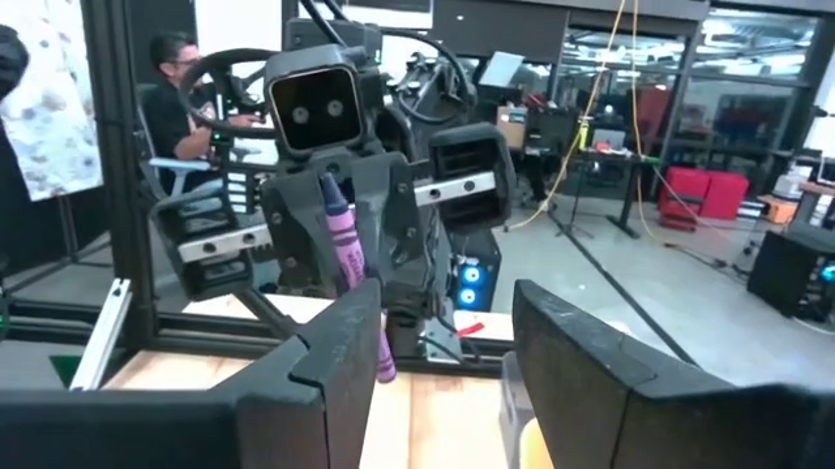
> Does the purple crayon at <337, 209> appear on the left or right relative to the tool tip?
left
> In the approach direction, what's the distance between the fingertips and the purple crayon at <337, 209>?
about 0.045 m
